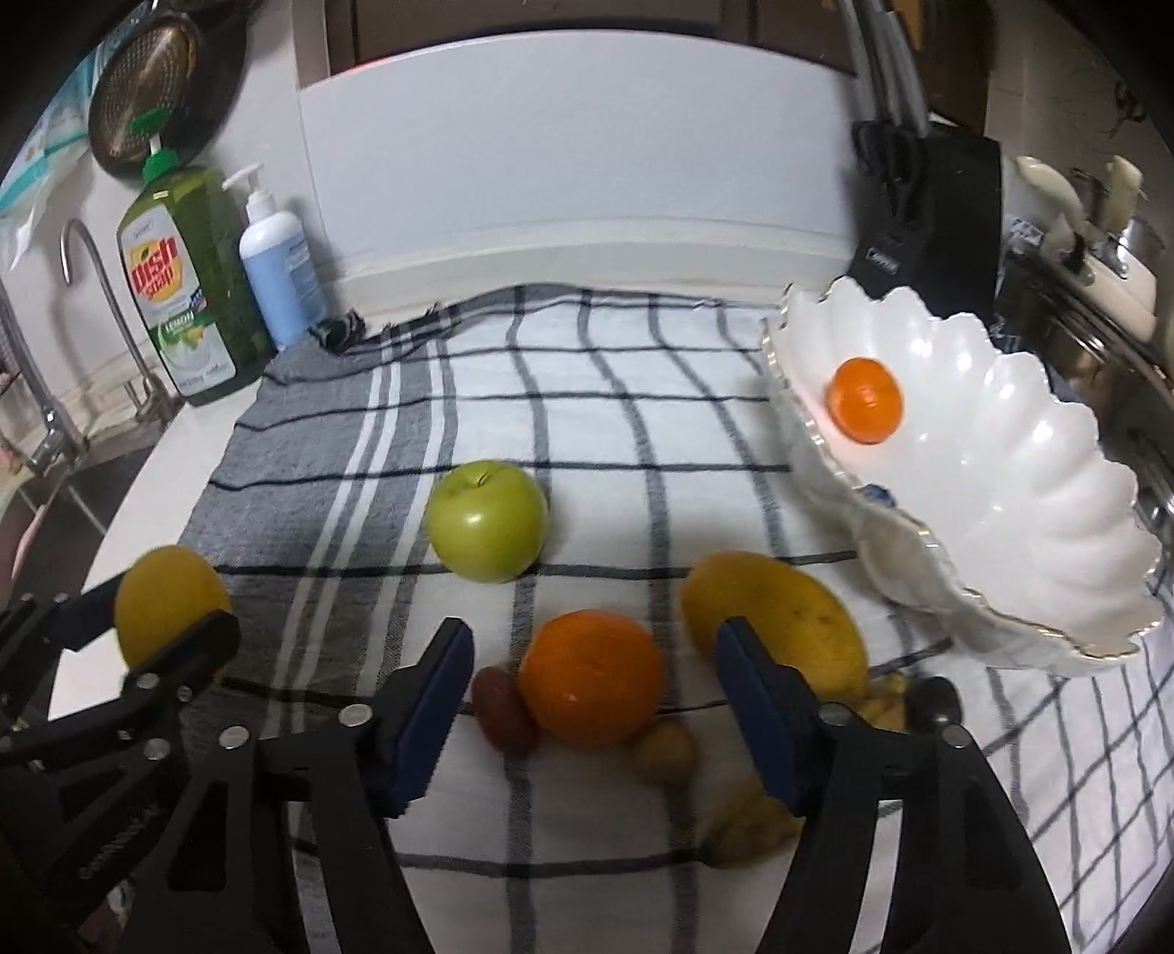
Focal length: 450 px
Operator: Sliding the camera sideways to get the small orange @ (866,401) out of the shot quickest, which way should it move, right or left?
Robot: Left
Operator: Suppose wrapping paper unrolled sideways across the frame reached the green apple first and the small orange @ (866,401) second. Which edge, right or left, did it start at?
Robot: Left
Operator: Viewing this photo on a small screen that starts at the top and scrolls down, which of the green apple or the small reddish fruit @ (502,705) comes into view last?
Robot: The small reddish fruit
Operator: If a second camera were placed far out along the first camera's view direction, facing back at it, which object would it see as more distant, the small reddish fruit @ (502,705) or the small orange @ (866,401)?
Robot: The small reddish fruit
